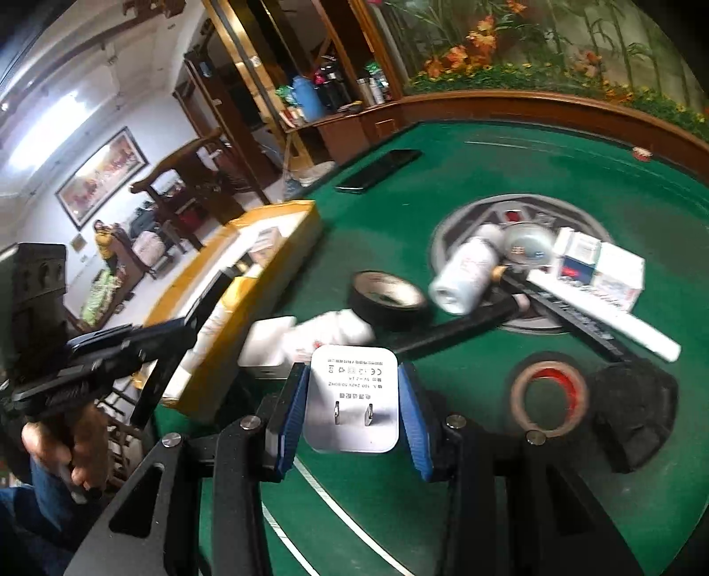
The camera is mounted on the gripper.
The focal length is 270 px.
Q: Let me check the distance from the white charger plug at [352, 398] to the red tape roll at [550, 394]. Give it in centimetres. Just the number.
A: 12.5
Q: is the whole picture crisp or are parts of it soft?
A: parts are soft and a bit blurry
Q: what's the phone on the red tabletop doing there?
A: the tabletop is green, not red, and the phone is just lying on it
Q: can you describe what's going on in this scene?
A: a gripper is holding a small white plug above a green table scattered with bottles, tape rolls, small boxes and pen-like items. a yellow-edged box sits on the left, near a hand holding another black gripper. behind the table there's a room with wooden furniture and a framed picture on the wall.
